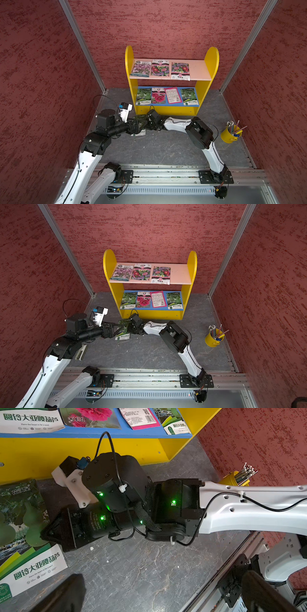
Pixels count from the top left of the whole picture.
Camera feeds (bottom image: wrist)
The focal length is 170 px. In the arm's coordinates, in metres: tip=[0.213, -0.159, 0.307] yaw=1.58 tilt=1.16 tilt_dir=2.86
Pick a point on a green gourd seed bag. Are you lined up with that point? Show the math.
Green gourd seed bag: pixel (5, 535)
Spot straight below the gripper: (73, 599)
Gap right in the picture ≈ -0.135 m
Gap up in the picture ≈ 0.087 m
Picture right, in the arm's axes = (cos(yaw), sin(yaw)) = (cos(1.58), sin(1.58)) = (-0.009, 1.000)
Picture up, in the arm's axes = (-sin(yaw), cos(yaw)) = (-1.000, -0.009)
Move = gap right × picture right + gap up × picture up = -0.135 × (-0.009, 1.000) + 0.087 × (-1.000, -0.009) = (-0.086, -0.136) m
Target = tip + move = (0.213, -0.159) + (-0.086, -0.136) = (0.127, -0.295) m
Distance to move = √((-0.086)² + (-0.136)²) = 0.161 m
Lined up (within 0.02 m)? 0.161 ≥ 0.02, so no
